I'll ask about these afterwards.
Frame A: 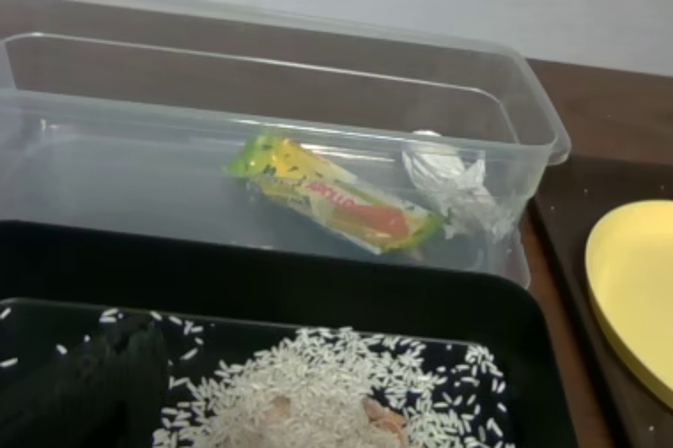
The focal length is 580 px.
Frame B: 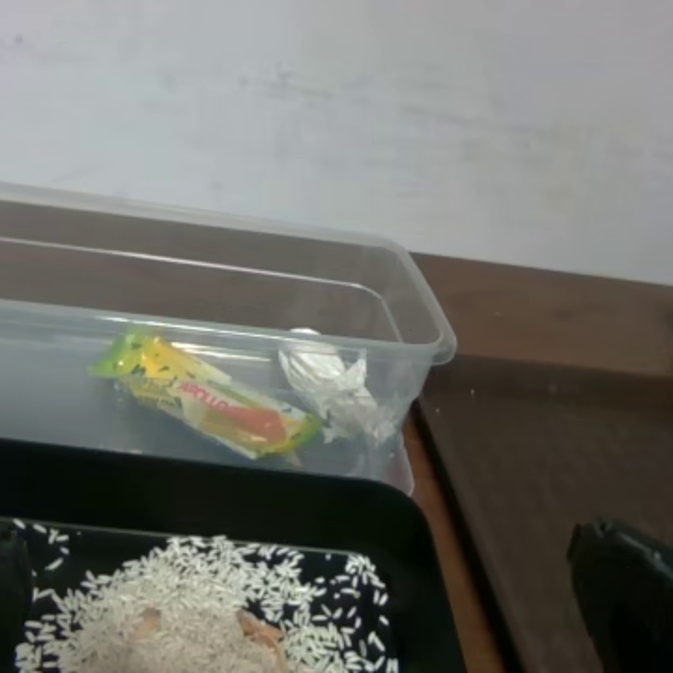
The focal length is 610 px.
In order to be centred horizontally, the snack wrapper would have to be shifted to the right.
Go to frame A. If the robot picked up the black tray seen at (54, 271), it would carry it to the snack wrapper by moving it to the right in the frame.
